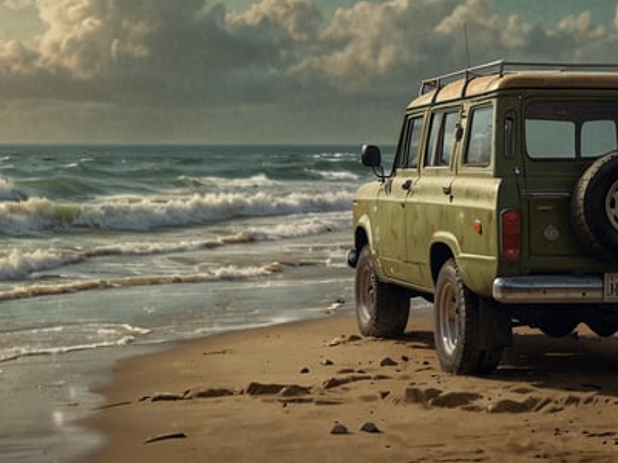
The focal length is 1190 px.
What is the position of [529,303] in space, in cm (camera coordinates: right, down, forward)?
(147, 48, 795)

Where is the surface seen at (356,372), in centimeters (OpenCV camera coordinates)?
(36, 108, 915)

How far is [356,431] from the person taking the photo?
7105 mm

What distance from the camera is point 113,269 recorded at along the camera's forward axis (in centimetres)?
1882

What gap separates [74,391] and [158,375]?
0.81 meters

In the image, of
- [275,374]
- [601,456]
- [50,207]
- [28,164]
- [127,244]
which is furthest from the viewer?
[28,164]

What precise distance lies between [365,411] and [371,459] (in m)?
1.30

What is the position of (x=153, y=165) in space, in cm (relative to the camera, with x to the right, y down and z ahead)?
(-800, -338, 6150)

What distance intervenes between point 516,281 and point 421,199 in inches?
68.3

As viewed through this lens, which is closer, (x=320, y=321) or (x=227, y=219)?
(x=320, y=321)

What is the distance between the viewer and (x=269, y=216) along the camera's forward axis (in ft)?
119

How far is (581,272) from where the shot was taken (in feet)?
25.9

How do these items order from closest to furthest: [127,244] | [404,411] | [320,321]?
[404,411] → [320,321] → [127,244]

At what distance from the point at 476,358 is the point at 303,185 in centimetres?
4840

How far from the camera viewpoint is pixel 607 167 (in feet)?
25.2

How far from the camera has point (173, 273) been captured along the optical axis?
18.0m

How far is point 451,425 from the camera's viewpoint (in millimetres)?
7178

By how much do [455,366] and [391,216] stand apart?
74.4 inches

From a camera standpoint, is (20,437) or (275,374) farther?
(275,374)

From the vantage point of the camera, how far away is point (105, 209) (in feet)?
100

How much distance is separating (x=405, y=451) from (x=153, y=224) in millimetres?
25148

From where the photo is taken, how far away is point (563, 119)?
8.28m

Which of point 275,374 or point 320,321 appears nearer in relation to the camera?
point 275,374
